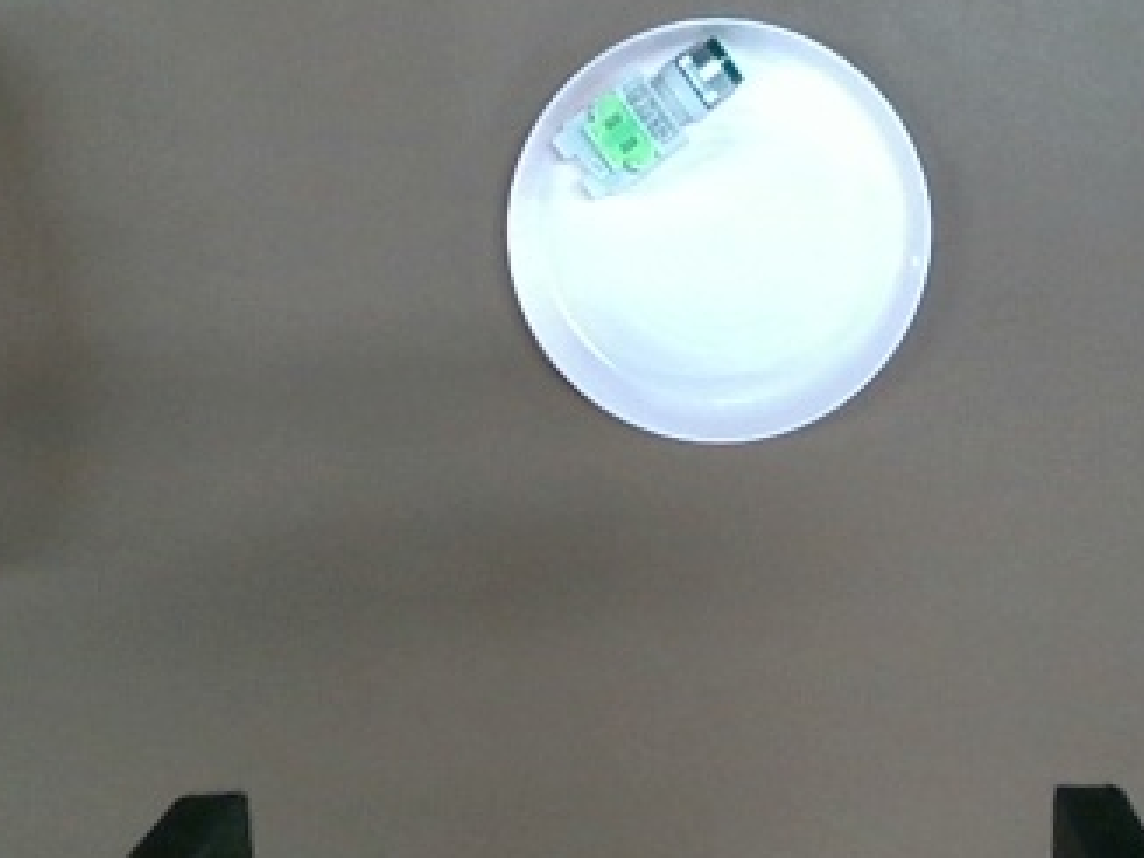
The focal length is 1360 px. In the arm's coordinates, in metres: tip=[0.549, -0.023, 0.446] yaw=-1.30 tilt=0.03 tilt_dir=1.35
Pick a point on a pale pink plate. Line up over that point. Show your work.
Pale pink plate: at (757, 313)
Going straight down, the gripper lands at: (734, 348)
Error right in the image ≈ 0.010 m
Error up in the image ≈ 0.016 m
Image right, in the arm's axes = (cos(yaw), sin(yaw)) = (cos(-1.30), sin(-1.30)) = (0.267, -0.964)
Image up, in the arm's axes = (-sin(yaw), cos(yaw)) = (0.964, 0.267)
Move = error right * image right + error up * image up = 0.010 * (0.267, -0.964) + 0.016 * (0.964, 0.267) = (0.018, -0.005) m
Goal = tip + move = (0.549, -0.023) + (0.018, -0.005) = (0.567, -0.028) m
Distance to move = sqrt(0.018^2 + (-0.005)^2) = 0.019 m
Already lined up (within 0.02 m)? 0.019 < 0.02, so yes
